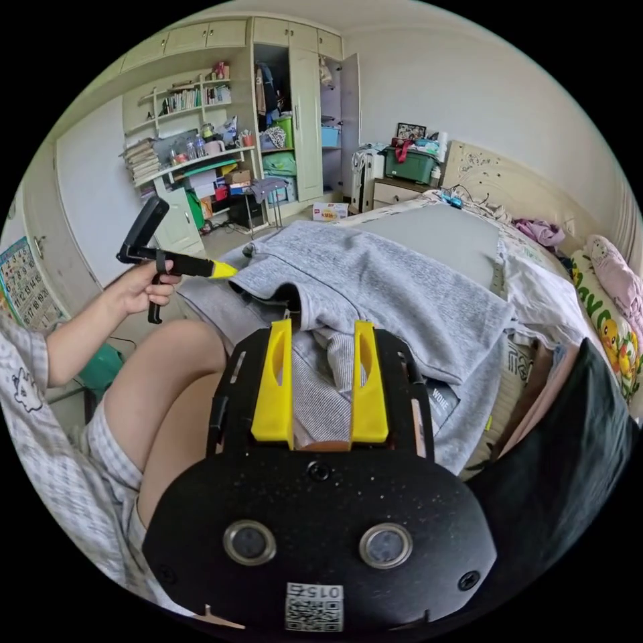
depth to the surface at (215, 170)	62.0 inches
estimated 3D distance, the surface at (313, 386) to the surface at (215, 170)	104.9 inches
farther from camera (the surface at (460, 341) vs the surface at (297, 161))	the surface at (297, 161)
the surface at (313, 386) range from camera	9.4 inches
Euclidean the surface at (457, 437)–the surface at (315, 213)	94.6 inches
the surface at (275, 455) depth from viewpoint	1.9 inches
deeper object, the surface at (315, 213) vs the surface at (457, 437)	the surface at (315, 213)
